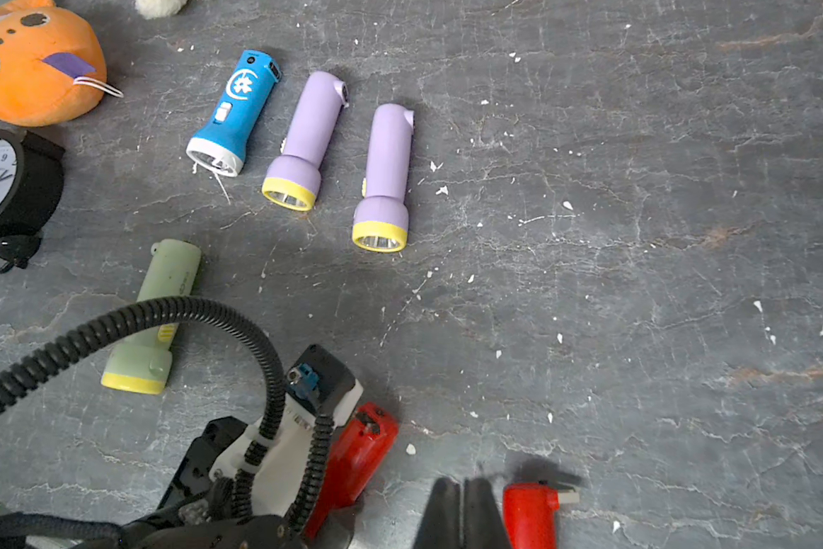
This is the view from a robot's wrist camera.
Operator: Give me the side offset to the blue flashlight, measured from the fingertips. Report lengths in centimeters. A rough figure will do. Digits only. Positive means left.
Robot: 23
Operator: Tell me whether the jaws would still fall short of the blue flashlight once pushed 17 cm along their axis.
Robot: Yep
